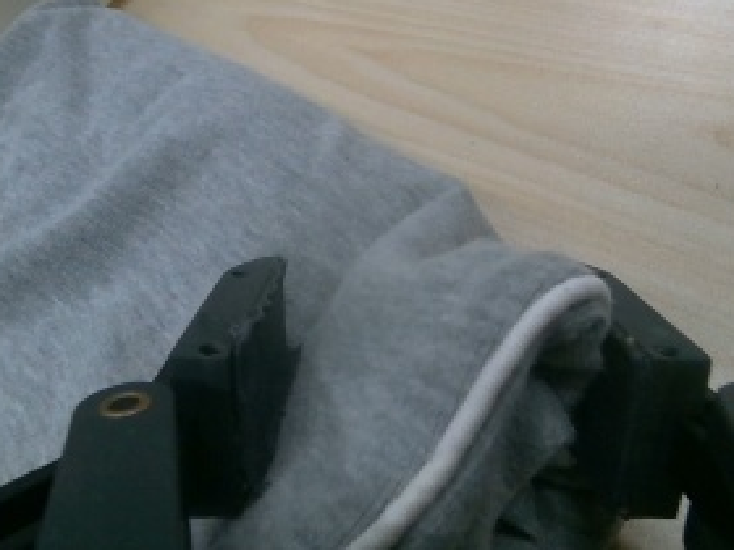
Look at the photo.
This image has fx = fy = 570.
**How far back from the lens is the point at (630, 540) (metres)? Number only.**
0.082

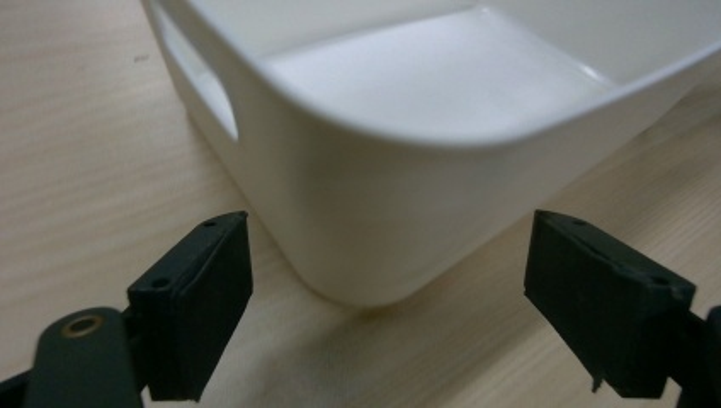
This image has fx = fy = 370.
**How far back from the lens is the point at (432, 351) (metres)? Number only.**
0.139

